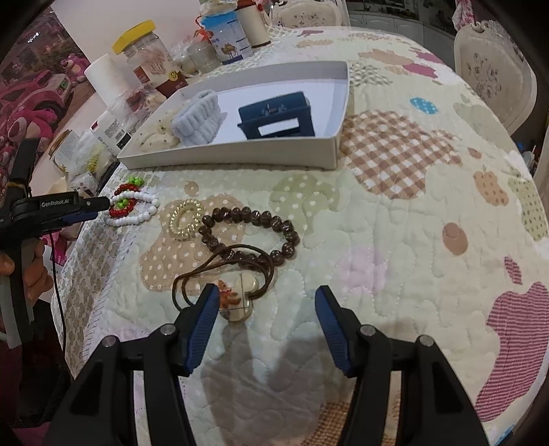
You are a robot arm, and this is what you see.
The z-distance from the camera to the surface at (311, 75) is 9.9 inches.
The direct distance between the surface at (119, 230) and the surface at (325, 192) works out to 9.7 inches.
Looking through the camera, the surface at (161, 176) is about 9.6 inches away.
Out of the surface at (119, 230) and the surface at (257, 338), the one further from the camera is the surface at (119, 230).
